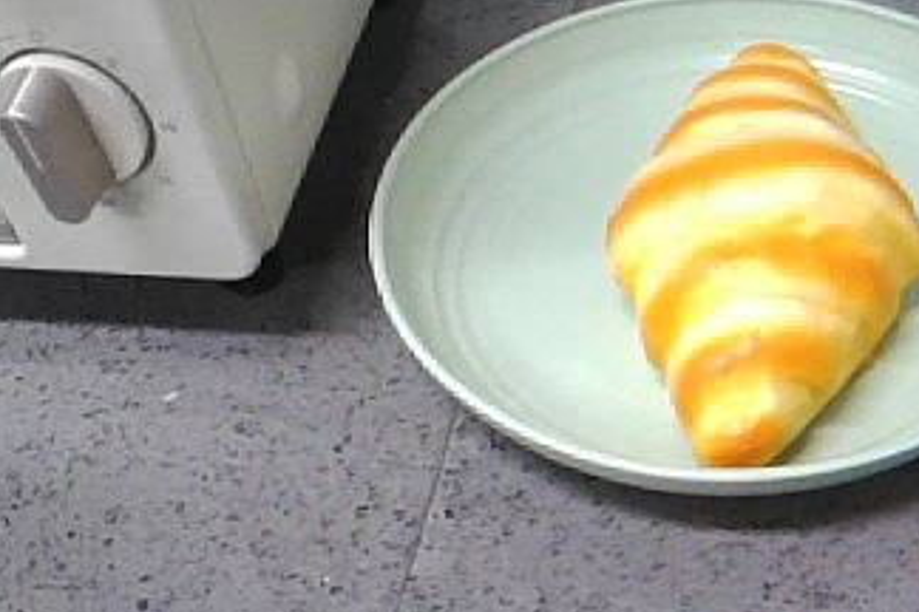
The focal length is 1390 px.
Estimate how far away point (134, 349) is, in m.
0.39
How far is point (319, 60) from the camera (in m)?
0.39
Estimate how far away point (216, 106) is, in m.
0.33
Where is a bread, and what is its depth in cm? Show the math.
Position in the image: (767, 245)
Edges: (644, 339), (884, 163)
Span in the image = sqrt((884 - 644)^2 + (339 - 163)^2) = 298 px
Real span: about 7.5 cm
Depth = focal length * real span / span in the image = 1390 * 7.5 / 298 = 35.0 cm
